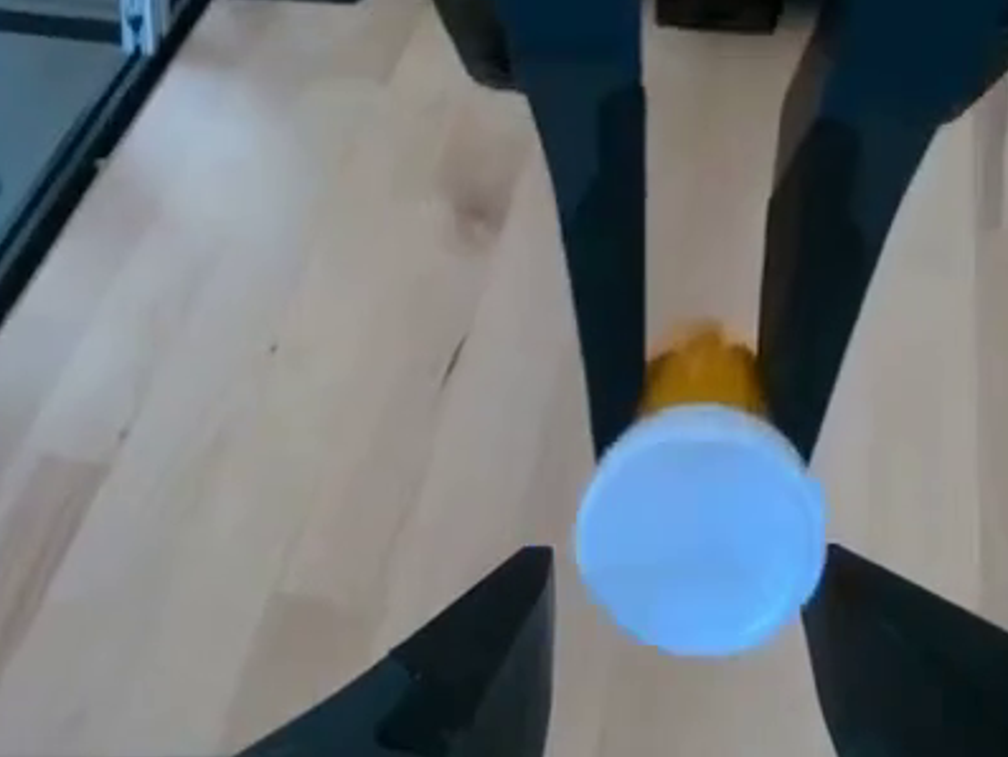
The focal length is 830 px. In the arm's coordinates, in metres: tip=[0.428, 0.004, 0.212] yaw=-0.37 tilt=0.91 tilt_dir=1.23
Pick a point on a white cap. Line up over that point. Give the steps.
White cap: pixel (699, 542)
Going straight down, the gripper lands at: (689, 589)
Gap right in the picture ≈ -0.001 m
Gap up in the picture ≈ -0.006 m (as if seen from straight overhead; perspective puts the point's pixel above the landing spot)
Picture right, in the arm's axes = (cos(yaw), sin(yaw)) = (cos(-0.37), sin(-0.37)) = (0.932, -0.362)
Picture up, in the arm's axes = (-sin(yaw), cos(yaw)) = (0.362, 0.932)
Move = gap right × picture right + gap up × picture up = -0.001 × (0.932, -0.362) + (-0.006) × (0.362, 0.932) = (-0.003, -0.005) m
New position = tip + move = (0.428, 0.004) + (-0.003, -0.005) = (0.425, -0.001) m
Length of the move = √((-0.003)² + (-0.005)²) = 0.006 m
Already lined up (within 0.02 m)? 0.006 < 0.02, so yes
